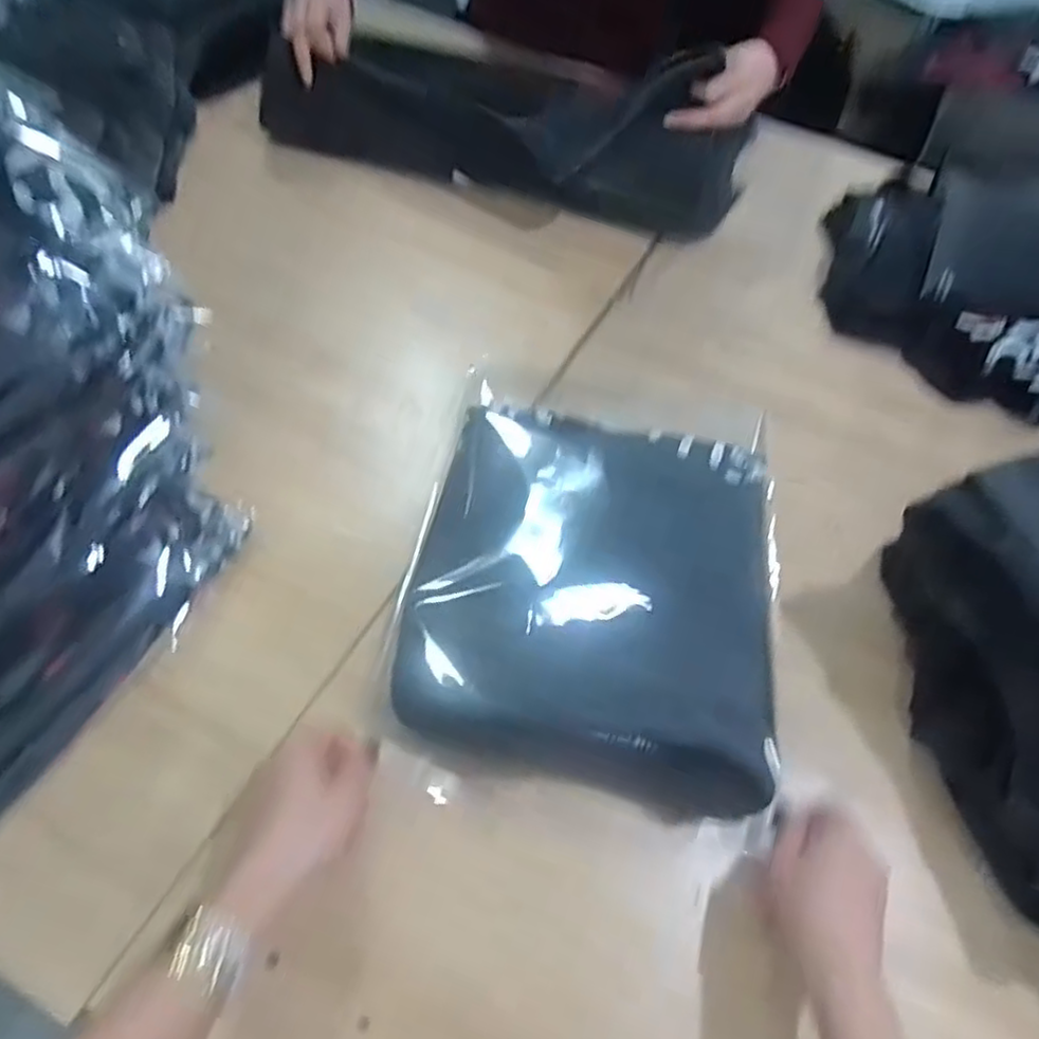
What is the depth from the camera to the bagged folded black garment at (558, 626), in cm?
59.8
